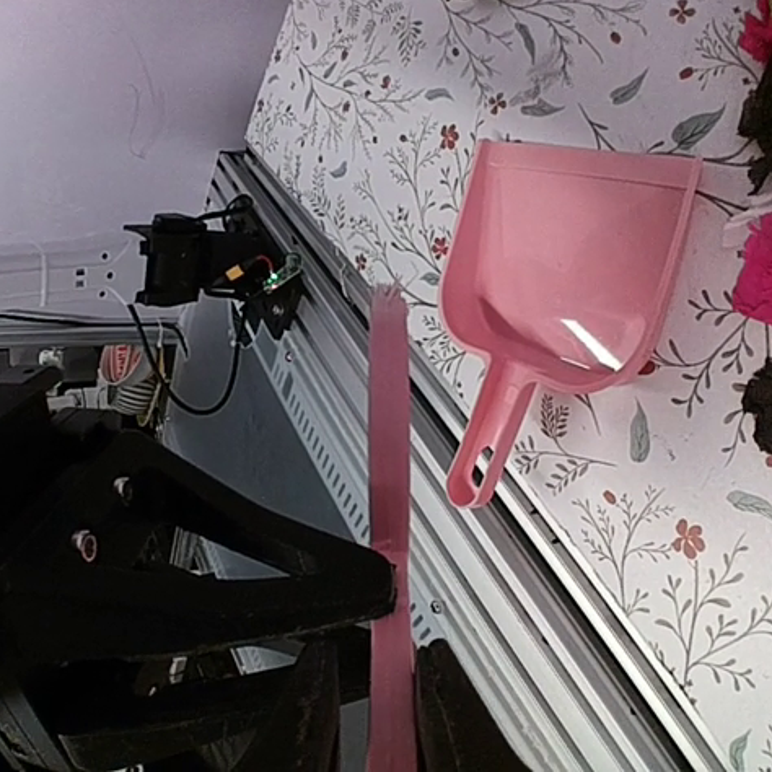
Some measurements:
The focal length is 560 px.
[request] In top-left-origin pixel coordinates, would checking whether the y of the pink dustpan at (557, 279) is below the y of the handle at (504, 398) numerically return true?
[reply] yes
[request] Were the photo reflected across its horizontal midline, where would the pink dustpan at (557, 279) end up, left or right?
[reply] right
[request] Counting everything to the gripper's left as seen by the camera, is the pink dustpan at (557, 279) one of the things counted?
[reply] no
